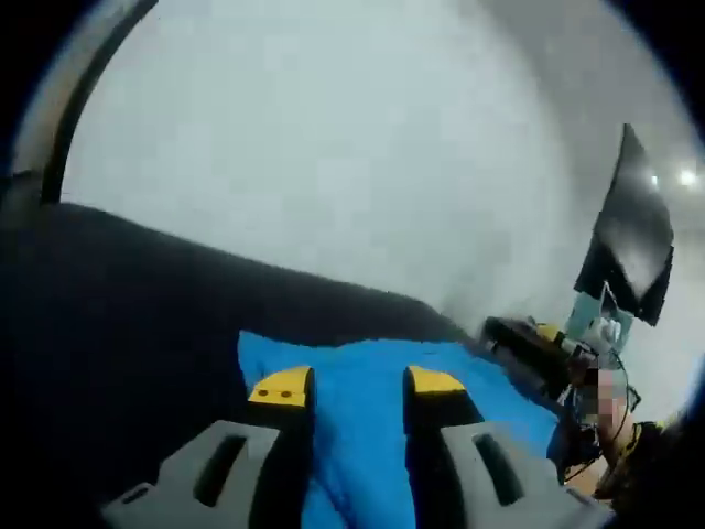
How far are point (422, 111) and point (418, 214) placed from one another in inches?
12.58

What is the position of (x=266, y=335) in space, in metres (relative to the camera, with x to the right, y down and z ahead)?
(-0.112, 0.087, 0.261)

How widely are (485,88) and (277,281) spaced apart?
100.9 cm

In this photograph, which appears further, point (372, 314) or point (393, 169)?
point (393, 169)

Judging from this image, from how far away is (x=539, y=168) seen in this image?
37.09 inches

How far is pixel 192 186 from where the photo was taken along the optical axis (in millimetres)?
384

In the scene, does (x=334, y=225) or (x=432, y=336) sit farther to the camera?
(x=334, y=225)

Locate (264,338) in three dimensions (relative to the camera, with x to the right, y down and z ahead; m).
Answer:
(-0.110, 0.089, 0.253)

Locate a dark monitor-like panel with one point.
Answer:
[635,233]

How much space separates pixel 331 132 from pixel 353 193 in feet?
0.534

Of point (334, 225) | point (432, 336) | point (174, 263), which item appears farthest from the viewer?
point (334, 225)

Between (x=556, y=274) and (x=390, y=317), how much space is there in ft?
7.161

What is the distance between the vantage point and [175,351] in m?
0.158

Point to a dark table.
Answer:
(121,331)

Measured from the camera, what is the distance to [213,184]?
407 mm

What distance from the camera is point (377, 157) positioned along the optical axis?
55.6cm

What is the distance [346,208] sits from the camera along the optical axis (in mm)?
573

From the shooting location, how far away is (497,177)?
799 millimetres

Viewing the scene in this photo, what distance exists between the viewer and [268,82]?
369 mm
